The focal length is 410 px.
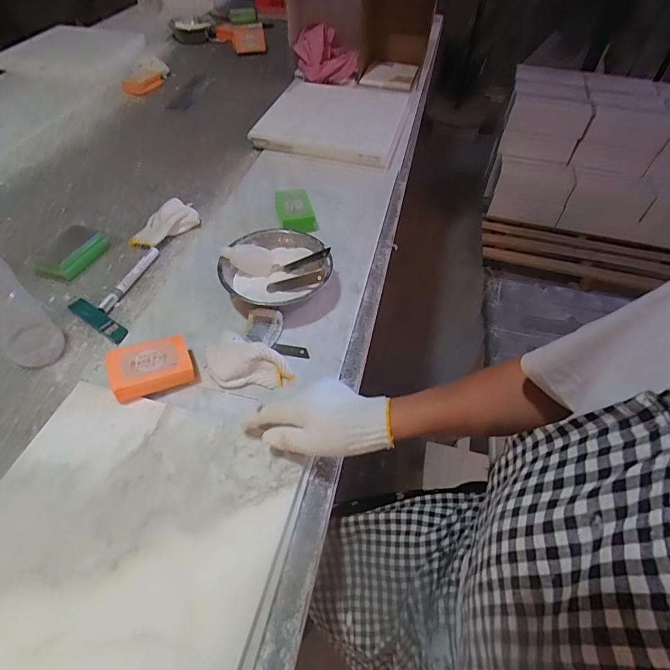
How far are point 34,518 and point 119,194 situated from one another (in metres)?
0.607

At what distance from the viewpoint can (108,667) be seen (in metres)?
0.336

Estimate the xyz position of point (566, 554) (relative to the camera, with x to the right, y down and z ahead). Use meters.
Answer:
(0.116, 0.110, 0.204)

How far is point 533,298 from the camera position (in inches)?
31.98

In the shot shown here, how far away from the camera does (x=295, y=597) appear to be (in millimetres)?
389

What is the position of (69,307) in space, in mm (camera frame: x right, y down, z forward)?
(-397, -41, 608)

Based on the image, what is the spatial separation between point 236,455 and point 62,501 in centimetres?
17.5

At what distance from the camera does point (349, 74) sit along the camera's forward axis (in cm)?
109.5

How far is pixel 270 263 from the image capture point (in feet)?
2.077

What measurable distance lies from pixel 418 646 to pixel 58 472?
1.397 feet

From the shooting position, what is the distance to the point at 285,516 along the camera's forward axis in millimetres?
420

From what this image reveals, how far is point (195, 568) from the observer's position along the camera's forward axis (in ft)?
1.254

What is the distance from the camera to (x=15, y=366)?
21.25 inches

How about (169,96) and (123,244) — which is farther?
(169,96)

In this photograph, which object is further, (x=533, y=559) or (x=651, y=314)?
(x=651, y=314)

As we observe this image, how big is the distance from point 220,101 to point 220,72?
0.185 meters

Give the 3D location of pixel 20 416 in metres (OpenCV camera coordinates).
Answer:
(-0.379, 0.098, 0.491)

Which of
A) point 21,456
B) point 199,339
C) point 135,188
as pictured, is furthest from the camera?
point 135,188

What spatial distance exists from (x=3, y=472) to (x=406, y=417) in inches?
17.39

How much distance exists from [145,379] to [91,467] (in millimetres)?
107

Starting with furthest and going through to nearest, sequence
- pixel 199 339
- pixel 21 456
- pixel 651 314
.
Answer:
pixel 199 339 → pixel 21 456 → pixel 651 314

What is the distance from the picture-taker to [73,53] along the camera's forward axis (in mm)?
1159

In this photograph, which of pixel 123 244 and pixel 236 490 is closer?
pixel 236 490
